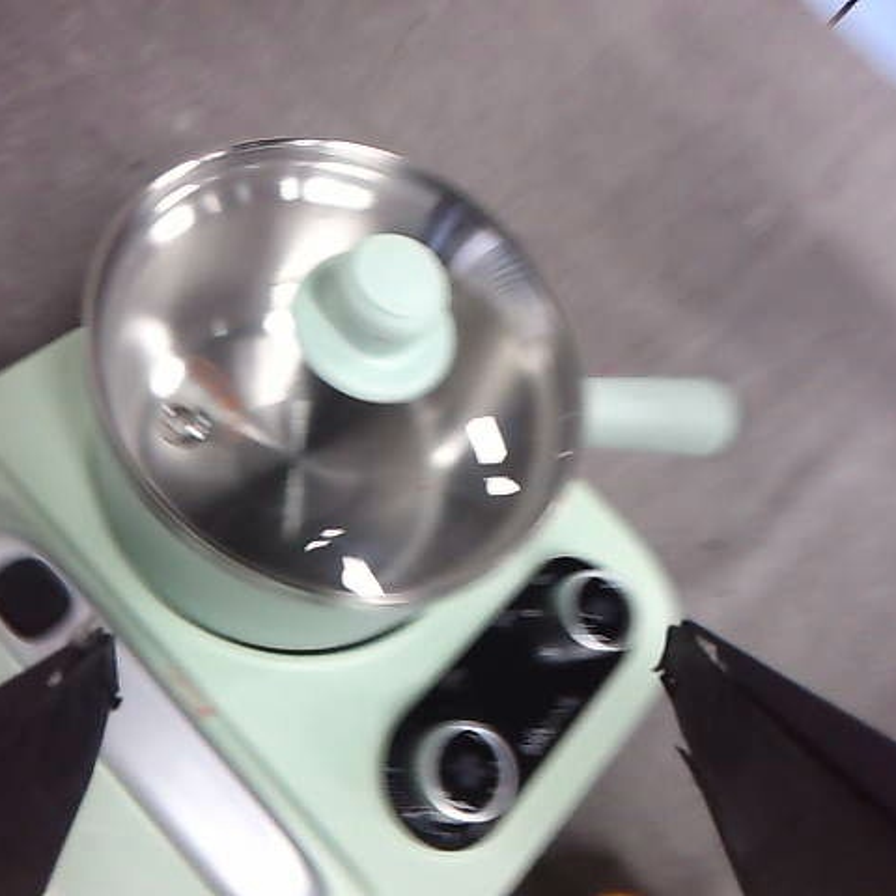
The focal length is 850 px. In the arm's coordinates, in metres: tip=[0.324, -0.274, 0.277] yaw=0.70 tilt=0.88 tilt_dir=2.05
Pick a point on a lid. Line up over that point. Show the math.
Lid: pixel (335, 364)
Spot straight below the gripper: (251, 797)
Offset right in the image ≈ 0.003 m
Offset up in the image ≈ 0.100 m
Image right, in the arm's axes = (cos(yaw), sin(yaw)) = (cos(0.70), sin(0.70)) = (0.765, 0.644)
Image up, in the arm's axes = (-sin(yaw), cos(yaw)) = (-0.644, 0.765)
Move = offset right × image right + offset up × image up = 0.003 × (0.765, 0.644) + 0.100 × (-0.644, 0.765) = (-0.062, 0.078) m
Goal = tip + move = (0.324, -0.274) + (-0.062, 0.078) = (0.262, -0.196) m
Distance to move = √((-0.062)² + 0.078²) = 0.100 m
Already lined up (within 0.02 m)? 0.100 ≥ 0.02, so no
